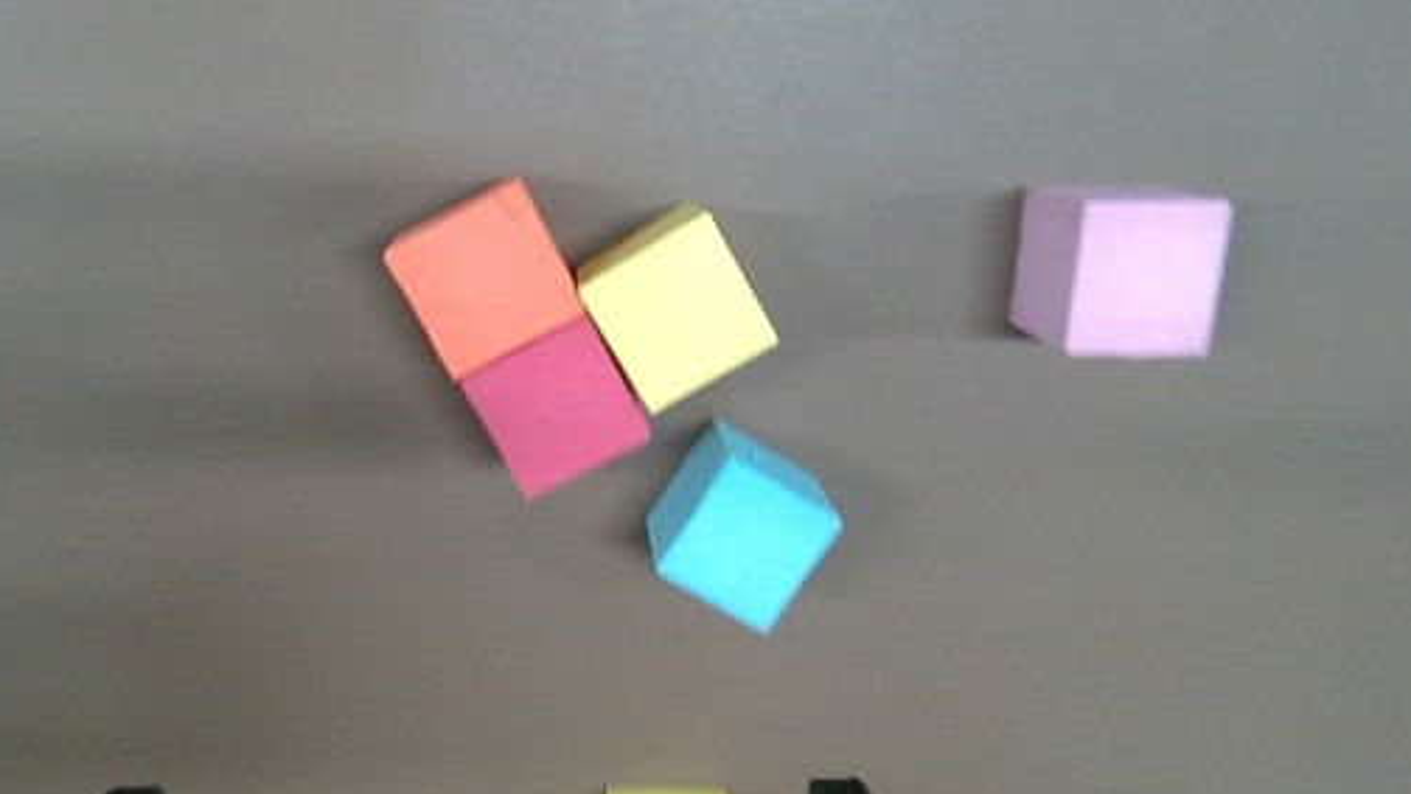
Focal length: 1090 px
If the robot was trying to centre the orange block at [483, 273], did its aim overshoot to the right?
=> yes
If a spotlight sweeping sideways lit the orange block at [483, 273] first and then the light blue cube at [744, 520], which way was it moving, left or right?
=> right
